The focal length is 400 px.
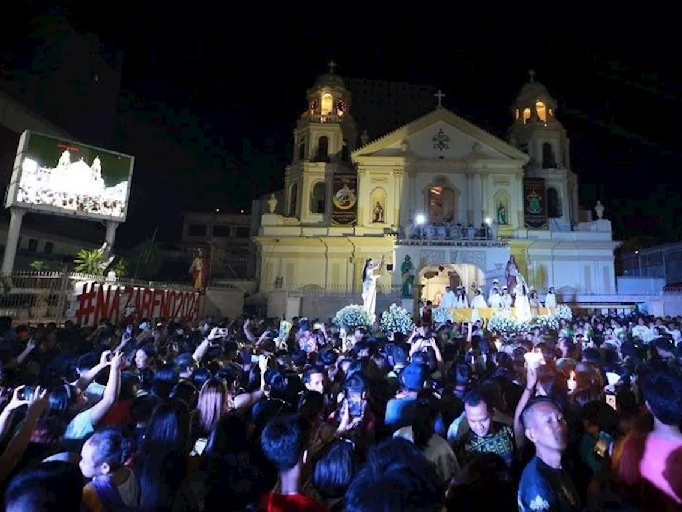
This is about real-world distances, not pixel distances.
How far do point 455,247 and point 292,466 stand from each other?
2851 centimetres

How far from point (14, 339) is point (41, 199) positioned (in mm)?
20164

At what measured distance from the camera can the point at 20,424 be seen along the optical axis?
9.56 feet

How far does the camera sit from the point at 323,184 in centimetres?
3589

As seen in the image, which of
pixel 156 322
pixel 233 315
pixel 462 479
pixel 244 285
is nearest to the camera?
pixel 462 479

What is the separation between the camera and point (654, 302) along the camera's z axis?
24.7 m

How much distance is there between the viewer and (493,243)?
2917cm

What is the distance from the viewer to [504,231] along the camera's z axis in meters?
32.9

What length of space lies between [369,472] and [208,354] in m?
5.10

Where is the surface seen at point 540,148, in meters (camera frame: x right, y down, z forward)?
(18.05, -9.76, 36.22)

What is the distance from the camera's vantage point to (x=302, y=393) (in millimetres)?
3871

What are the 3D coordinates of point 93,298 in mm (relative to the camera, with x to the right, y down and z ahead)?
(-9674, 1683, 16088)

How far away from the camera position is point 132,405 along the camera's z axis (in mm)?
3760

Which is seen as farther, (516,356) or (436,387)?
(516,356)

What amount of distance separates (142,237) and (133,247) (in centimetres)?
377

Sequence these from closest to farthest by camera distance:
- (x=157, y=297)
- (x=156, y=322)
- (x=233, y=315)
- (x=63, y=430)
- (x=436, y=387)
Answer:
1. (x=63, y=430)
2. (x=436, y=387)
3. (x=156, y=322)
4. (x=157, y=297)
5. (x=233, y=315)

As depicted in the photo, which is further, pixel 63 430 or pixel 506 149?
pixel 506 149

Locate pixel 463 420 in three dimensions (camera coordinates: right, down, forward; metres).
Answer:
(1.05, 1.40, 3.44)

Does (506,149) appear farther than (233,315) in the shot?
Yes

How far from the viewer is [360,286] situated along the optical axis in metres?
32.1

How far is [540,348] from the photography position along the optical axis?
286 inches

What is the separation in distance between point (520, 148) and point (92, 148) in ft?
112

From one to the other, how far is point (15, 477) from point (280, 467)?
123 centimetres
